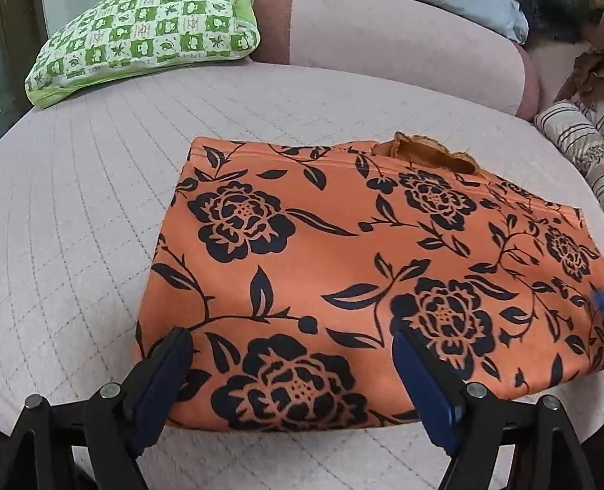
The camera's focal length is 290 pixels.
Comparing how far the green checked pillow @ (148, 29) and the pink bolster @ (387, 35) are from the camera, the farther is the pink bolster.
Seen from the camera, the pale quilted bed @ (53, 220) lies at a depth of 21.0 cm.
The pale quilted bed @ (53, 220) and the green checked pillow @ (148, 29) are 43.5 cm apart.
